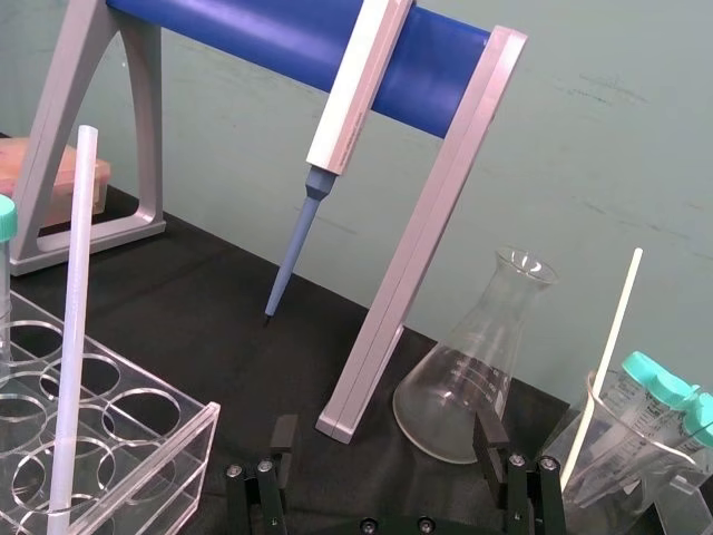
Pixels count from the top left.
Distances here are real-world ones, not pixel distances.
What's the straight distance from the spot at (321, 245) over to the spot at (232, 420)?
roughly 49.5 centimeters
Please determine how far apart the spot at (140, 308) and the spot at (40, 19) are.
roughly 80.0 centimeters
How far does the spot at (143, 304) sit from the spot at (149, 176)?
roughly 14.5 centimeters
